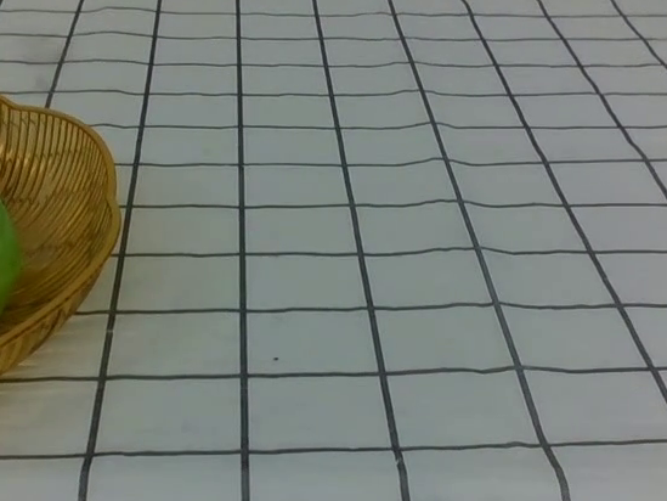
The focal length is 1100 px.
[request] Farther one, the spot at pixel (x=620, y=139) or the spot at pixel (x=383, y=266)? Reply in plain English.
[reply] Looks like the spot at pixel (x=620, y=139).
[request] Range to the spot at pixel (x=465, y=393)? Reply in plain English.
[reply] 0.379 metres, roughly.
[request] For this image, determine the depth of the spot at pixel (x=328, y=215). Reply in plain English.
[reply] Roughly 0.482 metres.
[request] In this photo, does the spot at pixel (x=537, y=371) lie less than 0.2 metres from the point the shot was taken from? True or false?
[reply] False
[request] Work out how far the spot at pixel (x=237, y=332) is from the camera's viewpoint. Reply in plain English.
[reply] Depth: 0.404 metres.
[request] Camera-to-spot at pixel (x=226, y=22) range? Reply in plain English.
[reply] It's 0.681 metres away.
